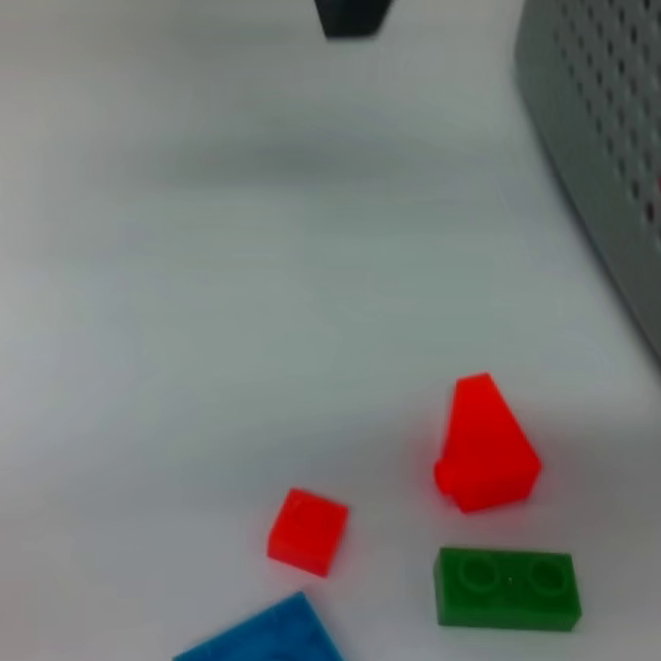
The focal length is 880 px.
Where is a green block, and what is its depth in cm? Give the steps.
Pixel: (484, 588)
Edges: (436, 585), (577, 593)
Span in pixels = sqrt((577 - 436)^2 + (593 - 585)^2) = 141 px
Actual span: about 3.1 cm
Depth = focal length * actual span / span in pixels = 880 * 3.1 / 141 = 19.3 cm
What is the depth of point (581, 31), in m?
0.275
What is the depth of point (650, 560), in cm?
21.8
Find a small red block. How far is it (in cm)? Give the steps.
Pixel: (306, 537)
Edges: (295, 565), (320, 497)
Span in pixels = sqrt((320 - 295)^2 + (565 - 497)^2) = 72 px
Actual span: about 1.7 cm
Depth = focal length * actual span / span in pixels = 880 * 1.7 / 72 = 20.8 cm
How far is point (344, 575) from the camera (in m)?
0.211
